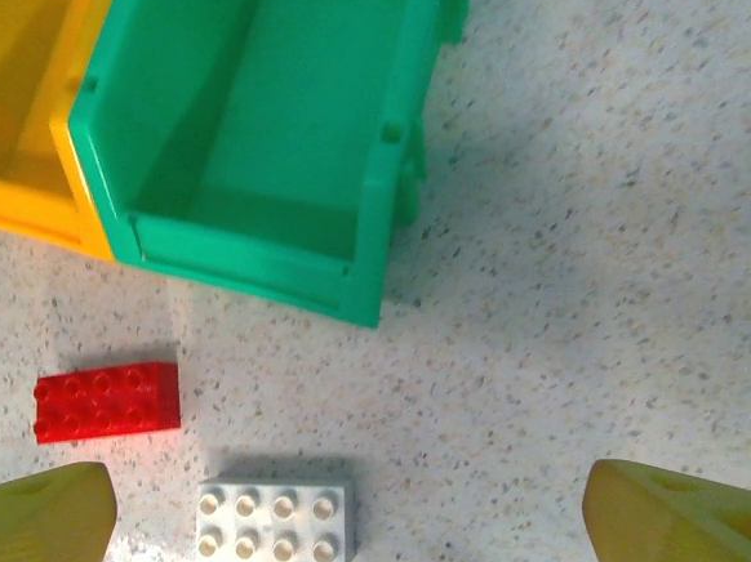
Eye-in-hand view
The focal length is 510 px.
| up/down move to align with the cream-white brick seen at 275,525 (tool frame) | down by 4 inches |
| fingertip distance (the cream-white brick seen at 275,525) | 5 inches |
